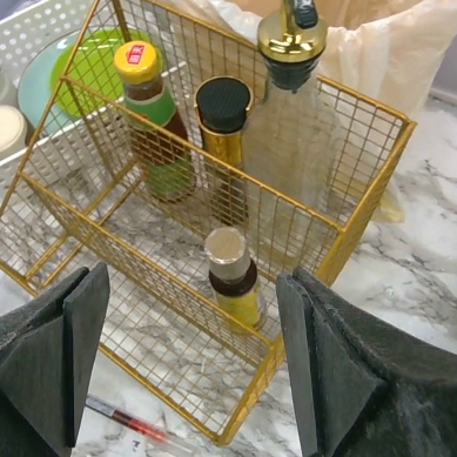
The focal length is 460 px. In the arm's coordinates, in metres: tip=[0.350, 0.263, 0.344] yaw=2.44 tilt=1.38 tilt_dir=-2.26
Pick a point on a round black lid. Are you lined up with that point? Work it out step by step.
Round black lid: at (224, 96)
Going straight down, the gripper lands at: (239, 405)
Error right in the picture ~ 0.007 m, ignoring height (the point only appears left of the landing spot because of the viewpoint)
Error up in the picture ~ 0.181 m
Picture right, in the arm's axes = (cos(yaw), sin(yaw)) = (cos(2.44), sin(2.44)) = (-0.764, 0.645)
Picture up, in the arm's axes = (-sin(yaw), cos(yaw)) = (-0.645, -0.764)
Move = error right * picture right + error up * picture up = 0.007 * (-0.764, 0.645) + 0.181 * (-0.645, -0.764) = (-0.122, -0.134) m
New position = tip + move = (0.350, 0.263) + (-0.122, -0.134) = (0.228, 0.129) m
Distance to move = sqrt((-0.122)**2 + (-0.134)**2) = 0.181 m
Lined up (within 0.02 m)? 0.181 >= 0.02, so no
